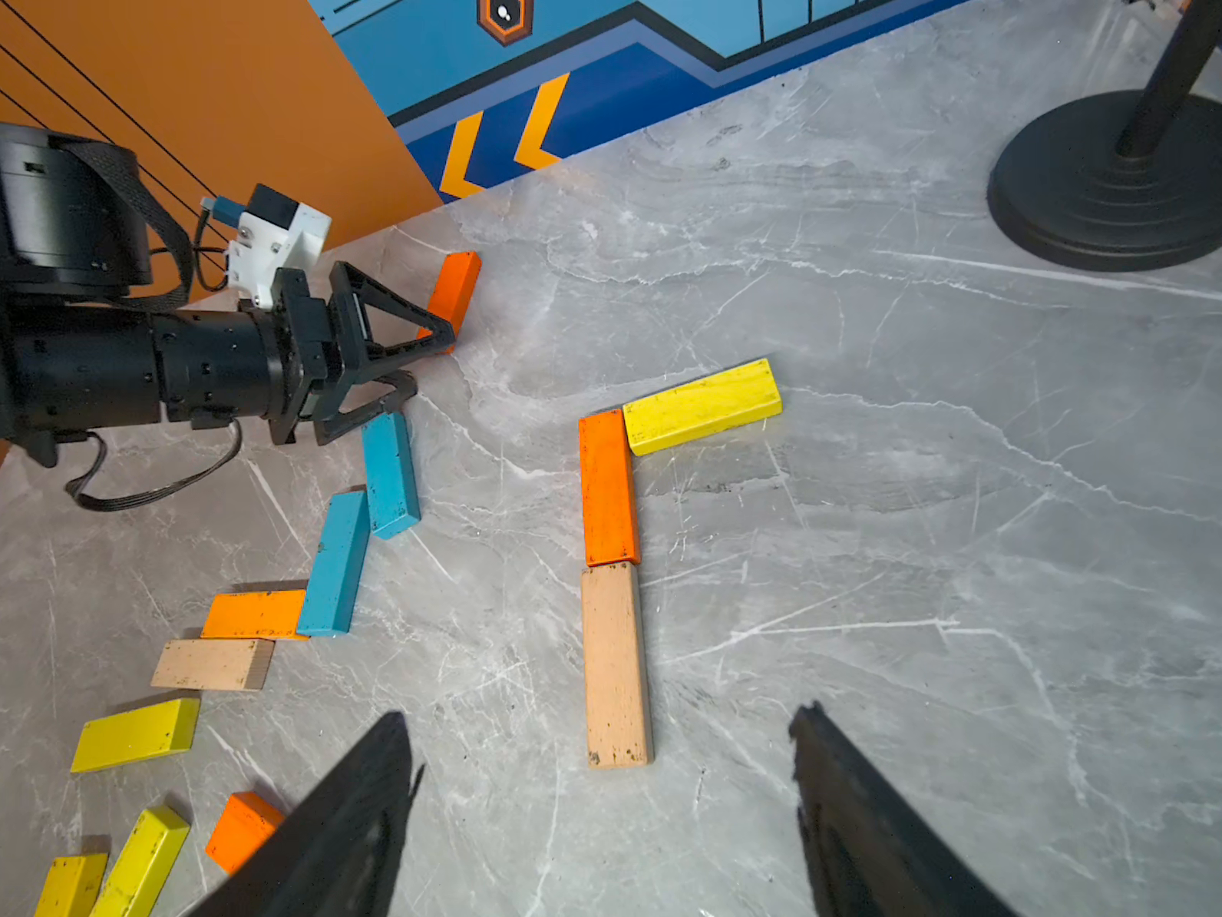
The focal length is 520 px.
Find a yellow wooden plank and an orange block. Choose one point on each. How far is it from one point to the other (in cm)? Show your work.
Yellow wooden plank: pixel (728, 400), depth ≈ 30.2 cm
Orange block: pixel (611, 515), depth ≈ 29.5 cm
Gap across the image ≈ 9.2 cm
Depth gap = 30.2 - 29.5 = 0.7 cm
Total distance = √(gap across the image² + depth gap²) = √(9.2² + 0.7²) = 9.2 cm
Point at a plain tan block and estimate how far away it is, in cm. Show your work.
Pixel: (615, 681)
Edge pixels: (584, 666), (644, 663)
Size in pixels = √((644 - 584)² + (666 - 663)²) = 60 px
Actual size ≈ 3.1 cm
Distance = focal length · actual size / size in pixels = 520 · 3.1 / 60 = 26.9 cm
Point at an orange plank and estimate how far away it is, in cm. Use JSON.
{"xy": [257, 614], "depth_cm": 35.6}
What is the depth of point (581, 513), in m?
0.32
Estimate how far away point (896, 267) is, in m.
0.32
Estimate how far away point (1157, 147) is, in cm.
27.2
